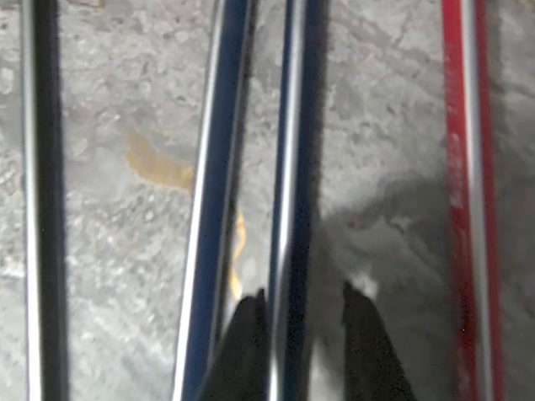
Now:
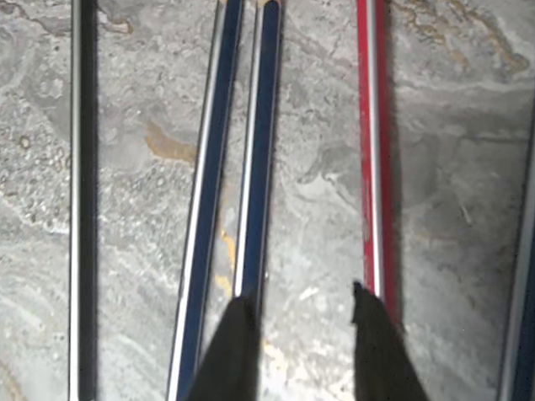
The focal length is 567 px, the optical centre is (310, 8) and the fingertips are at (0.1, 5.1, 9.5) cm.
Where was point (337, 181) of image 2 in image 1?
[409, 230]
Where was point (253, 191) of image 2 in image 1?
[290, 241]
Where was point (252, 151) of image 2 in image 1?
[288, 183]
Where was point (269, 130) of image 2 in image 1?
[307, 153]
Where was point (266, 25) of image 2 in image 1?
[308, 0]
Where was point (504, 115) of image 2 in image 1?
out of view
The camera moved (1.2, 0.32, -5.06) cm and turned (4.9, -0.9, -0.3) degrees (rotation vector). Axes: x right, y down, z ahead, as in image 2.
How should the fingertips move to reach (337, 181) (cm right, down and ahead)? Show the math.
Same point in image 1: (409, 230)
Lens distortion: small
With the camera's turn undone = (409, 230) rotated by (-4.9, 0.9, 0.3) degrees = (421, 289)
Parallax in y = 289 − 181 = 108 px
Pixels from centre = 289 − 8 = 281 px
Depth = (focal length × move down − pixels from centre × move ahead) / parallax = (567 × 0.32 − 281 × (-5.06)) / 108 = (181.44 − (-1421.86)) / 108 = 1603.3 / 108 = 14.8 cm
Right of the camera ≈ 0.7 cm
Down from the camera ≈ 4.2 cm
Offset = (right, down, depth) − fingertips = (0.7, 4.2, 14.8) − (0.1, 5.1, 9.5) = (0.6, -0.9, 5.3) cm
Between the fingers? no
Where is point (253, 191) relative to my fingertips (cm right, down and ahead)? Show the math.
Same point in image 1: (290, 241)
Lens distortion: small
With the camera's turn undone = (290, 241) rotated by (-4.9, 0.9, 0.3) degrees = (297, 300)
Parallax in y = 300 − 191 = 109 px
Pixels from centre = 300 − 8 = 292 px
Depth = (focal length × move down − pixels from centre × move ahead) / parallax = (567 × 0.32 − 292 × (-5.06)) / 109 = (181.44 − (-1477.52)) / 109 = 1658.96 / 109 = 15.2 cm
Right of the camera ≈ -1.5 cm
Down from the camera ≈ 4.6 cm
Offset = (right, down, depth) − fingertips = (-1.5, 4.6, 15.2) − (0.1, 5.1, 9.5) = (-1.6, -0.5, 5.7) cm
Between the fingers? no
